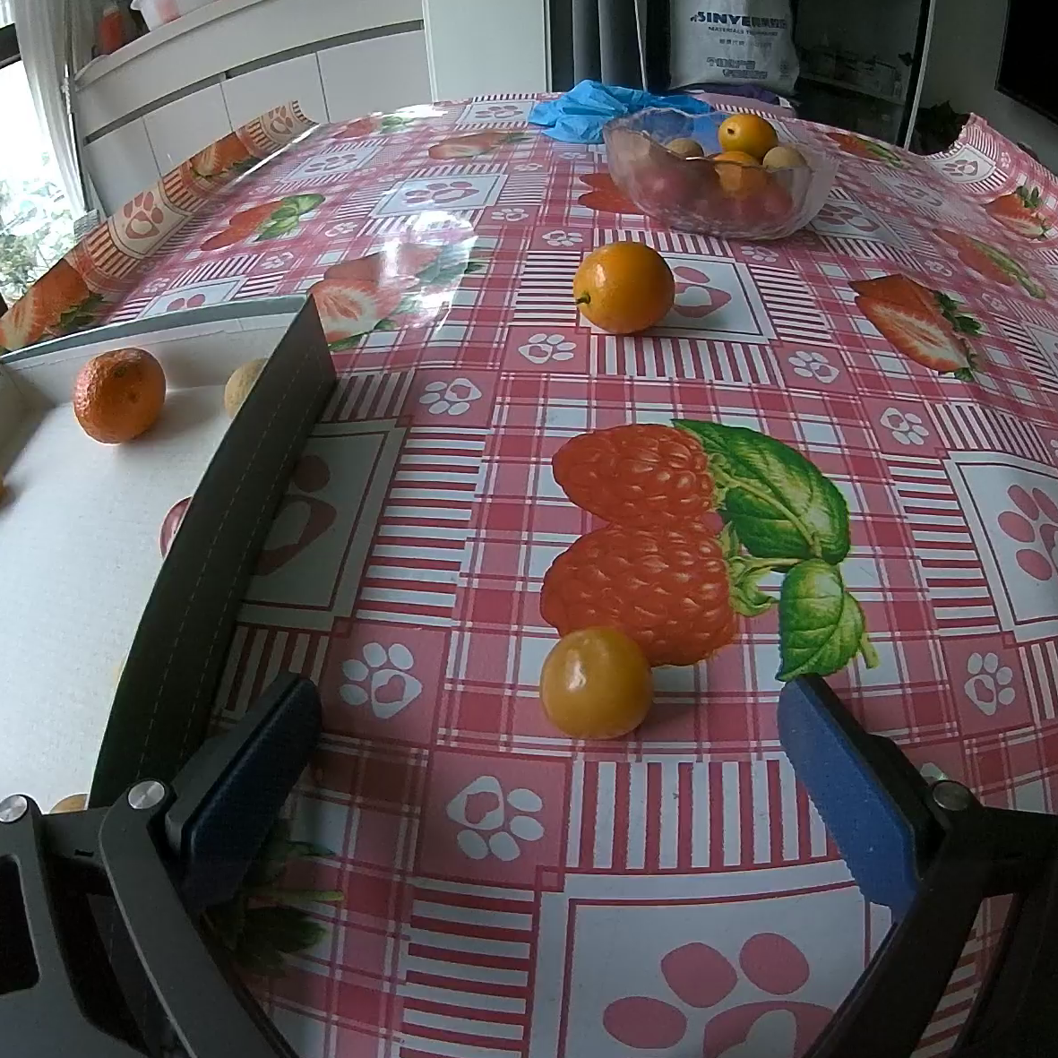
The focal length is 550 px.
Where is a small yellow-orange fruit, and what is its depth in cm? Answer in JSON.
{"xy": [596, 681], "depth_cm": 9.8}
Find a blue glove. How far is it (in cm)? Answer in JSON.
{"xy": [588, 108], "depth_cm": 34.6}
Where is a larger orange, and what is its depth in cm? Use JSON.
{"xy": [624, 286], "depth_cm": 17.0}
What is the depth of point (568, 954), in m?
0.082
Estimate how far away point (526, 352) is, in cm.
18.6
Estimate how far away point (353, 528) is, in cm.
14.3
